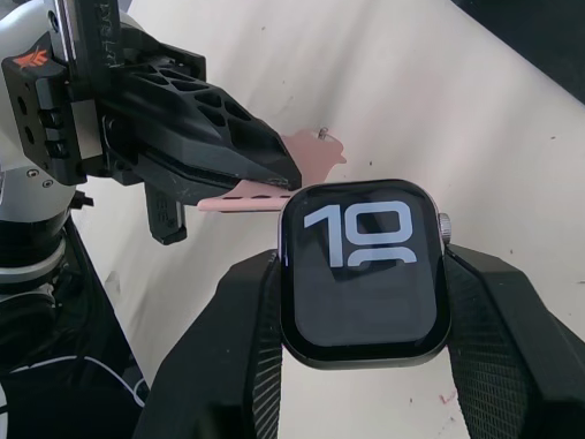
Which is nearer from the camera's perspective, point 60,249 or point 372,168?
point 372,168

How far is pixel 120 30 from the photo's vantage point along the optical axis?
160 mm

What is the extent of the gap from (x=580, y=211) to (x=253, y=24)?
30.5 centimetres

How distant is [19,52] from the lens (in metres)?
0.160

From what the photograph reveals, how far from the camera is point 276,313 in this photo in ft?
0.285

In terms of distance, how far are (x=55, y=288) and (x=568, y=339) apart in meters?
0.337

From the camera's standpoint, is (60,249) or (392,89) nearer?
(392,89)

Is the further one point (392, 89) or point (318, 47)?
point (318, 47)

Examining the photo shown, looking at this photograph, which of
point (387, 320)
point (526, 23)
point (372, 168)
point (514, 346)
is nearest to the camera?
point (514, 346)

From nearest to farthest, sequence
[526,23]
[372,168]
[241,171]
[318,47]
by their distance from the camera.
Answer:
[241,171] → [526,23] → [372,168] → [318,47]

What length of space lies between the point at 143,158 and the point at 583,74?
0.164 metres

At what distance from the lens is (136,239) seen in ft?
1.409

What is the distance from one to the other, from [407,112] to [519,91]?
0.187 feet

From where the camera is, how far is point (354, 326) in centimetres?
8.9

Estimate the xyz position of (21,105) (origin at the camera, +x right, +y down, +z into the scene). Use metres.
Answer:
(-0.092, -0.039, 0.159)

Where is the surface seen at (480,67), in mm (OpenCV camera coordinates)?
(86, -69, 204)

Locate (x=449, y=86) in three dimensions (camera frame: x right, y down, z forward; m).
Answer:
(0.075, -0.063, 0.214)

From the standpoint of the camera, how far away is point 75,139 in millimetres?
156

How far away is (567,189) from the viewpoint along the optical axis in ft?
0.531

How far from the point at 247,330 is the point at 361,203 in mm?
42

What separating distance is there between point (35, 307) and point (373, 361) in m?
0.293

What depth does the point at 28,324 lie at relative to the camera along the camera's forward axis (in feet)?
1.026

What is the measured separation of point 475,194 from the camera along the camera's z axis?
0.189 meters
